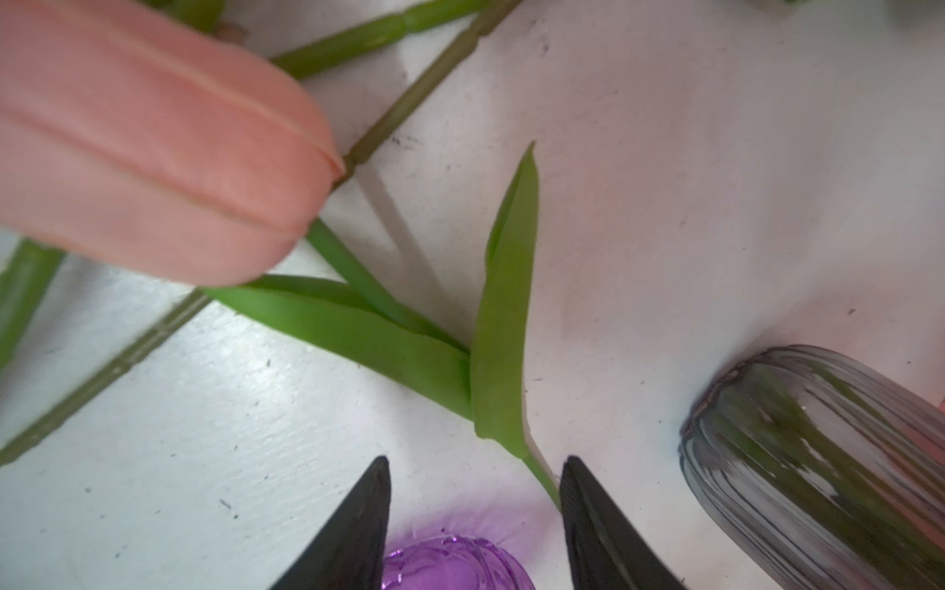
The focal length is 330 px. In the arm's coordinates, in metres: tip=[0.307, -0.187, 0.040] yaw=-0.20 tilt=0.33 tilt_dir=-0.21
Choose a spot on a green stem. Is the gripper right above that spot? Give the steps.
Green stem: at (382, 31)
Spot straight below the gripper: (446, 404)
Gap right in the picture ≈ -0.009 m
Gap up in the picture ≈ 0.102 m
Picture right, in the arm's axes = (cos(yaw), sin(yaw)) = (cos(-0.20), sin(-0.20)) = (0.980, -0.199)
Picture up, in the arm's axes = (-sin(yaw), cos(yaw)) = (0.199, 0.980)
Move = gap right × picture right + gap up × picture up = -0.009 × (0.980, -0.199) + 0.102 × (0.199, 0.980) = (0.011, 0.102) m
New position = tip + move = (0.307, -0.187) + (0.011, 0.102) = (0.318, -0.085) m
Length of the move = √(0.011² + 0.102²) = 0.103 m
Lined up (within 0.02 m)? 0.103 ≥ 0.02, so no
